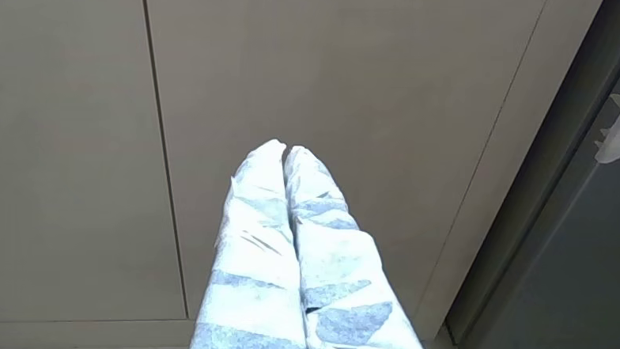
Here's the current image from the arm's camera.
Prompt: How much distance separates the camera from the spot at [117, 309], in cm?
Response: 101.9 cm

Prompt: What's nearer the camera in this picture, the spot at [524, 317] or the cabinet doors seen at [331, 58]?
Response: The cabinet doors seen at [331, 58]

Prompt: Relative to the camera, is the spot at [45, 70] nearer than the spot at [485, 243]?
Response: Yes

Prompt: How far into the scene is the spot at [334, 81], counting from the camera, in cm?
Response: 73.8 cm

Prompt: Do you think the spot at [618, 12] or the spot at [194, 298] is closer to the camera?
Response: The spot at [618, 12]

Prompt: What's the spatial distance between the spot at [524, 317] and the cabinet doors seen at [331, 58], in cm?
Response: 69.7 cm

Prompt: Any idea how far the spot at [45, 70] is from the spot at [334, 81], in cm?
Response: 39.6 cm

